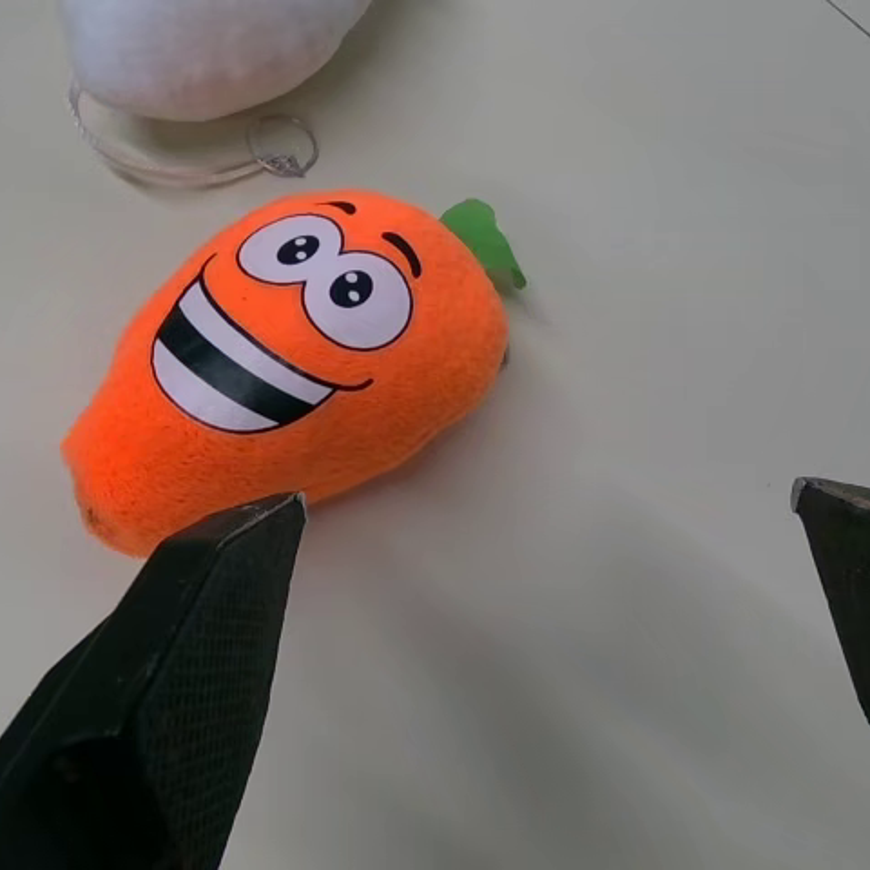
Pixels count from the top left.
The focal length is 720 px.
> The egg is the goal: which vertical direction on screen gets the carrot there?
up
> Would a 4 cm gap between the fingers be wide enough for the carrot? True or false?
False.
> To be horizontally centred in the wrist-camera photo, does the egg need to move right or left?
right
